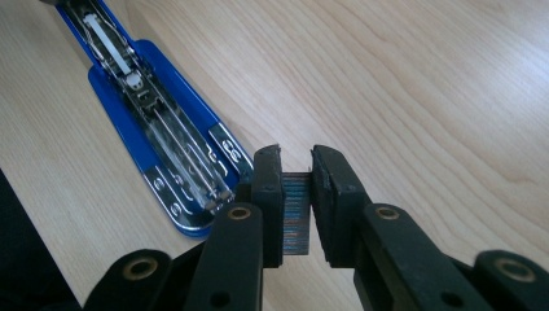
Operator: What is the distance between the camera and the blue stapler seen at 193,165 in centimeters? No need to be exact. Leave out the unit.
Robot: 15
